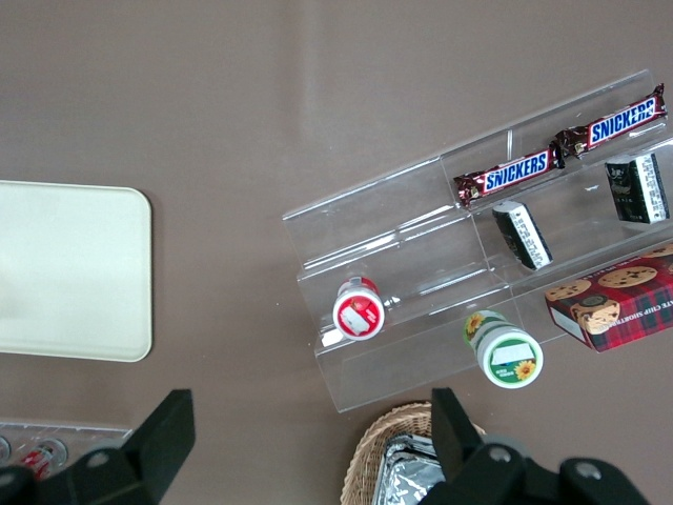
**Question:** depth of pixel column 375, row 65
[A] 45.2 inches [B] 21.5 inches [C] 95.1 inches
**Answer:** [B] 21.5 inches

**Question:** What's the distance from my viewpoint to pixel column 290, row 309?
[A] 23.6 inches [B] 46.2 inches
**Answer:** [A] 23.6 inches

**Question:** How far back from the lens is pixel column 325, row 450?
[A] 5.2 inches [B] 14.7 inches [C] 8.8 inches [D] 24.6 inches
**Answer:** [D] 24.6 inches

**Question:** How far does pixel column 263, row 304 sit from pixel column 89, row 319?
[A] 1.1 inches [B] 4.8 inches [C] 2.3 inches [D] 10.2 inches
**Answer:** [D] 10.2 inches

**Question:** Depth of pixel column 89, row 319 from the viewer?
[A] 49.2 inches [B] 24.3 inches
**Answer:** [B] 24.3 inches

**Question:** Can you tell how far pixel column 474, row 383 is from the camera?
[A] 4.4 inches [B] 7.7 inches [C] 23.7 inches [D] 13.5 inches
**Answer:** [C] 23.7 inches

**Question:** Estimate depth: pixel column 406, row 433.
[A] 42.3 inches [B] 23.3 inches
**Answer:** [B] 23.3 inches

